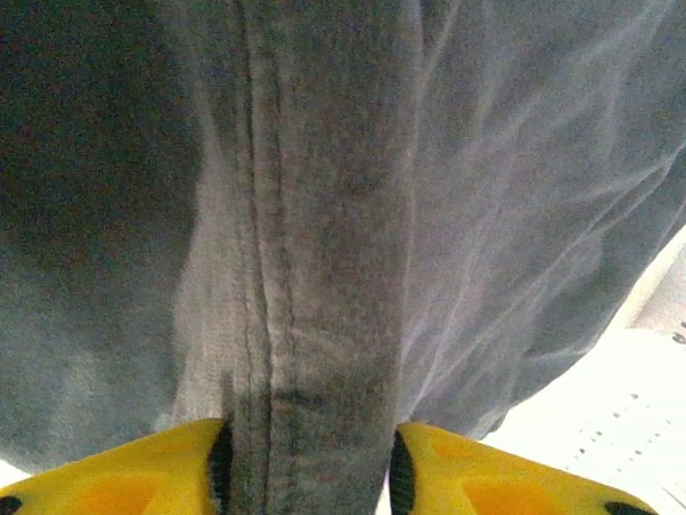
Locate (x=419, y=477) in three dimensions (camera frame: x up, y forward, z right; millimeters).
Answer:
(-30, 73, 10)

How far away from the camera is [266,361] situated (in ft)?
0.257

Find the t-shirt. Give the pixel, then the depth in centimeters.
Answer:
(317, 198), 7.3 centimeters

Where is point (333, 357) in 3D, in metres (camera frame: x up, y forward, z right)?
(-0.015, 0.079, -0.002)

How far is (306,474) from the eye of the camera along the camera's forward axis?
0.083 m

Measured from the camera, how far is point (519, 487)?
7.2cm

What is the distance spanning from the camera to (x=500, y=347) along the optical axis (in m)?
0.320

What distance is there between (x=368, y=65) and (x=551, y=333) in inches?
12.72

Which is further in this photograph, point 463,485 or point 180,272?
point 180,272

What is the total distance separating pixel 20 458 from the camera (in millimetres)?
119

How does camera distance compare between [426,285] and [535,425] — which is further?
[535,425]

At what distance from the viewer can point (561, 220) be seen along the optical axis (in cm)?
21.0

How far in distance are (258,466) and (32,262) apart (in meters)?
0.059

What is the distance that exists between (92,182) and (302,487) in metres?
0.068

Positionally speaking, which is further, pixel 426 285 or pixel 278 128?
pixel 426 285

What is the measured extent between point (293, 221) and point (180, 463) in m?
0.037

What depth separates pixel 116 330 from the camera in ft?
0.373

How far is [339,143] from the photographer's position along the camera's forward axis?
0.234 feet
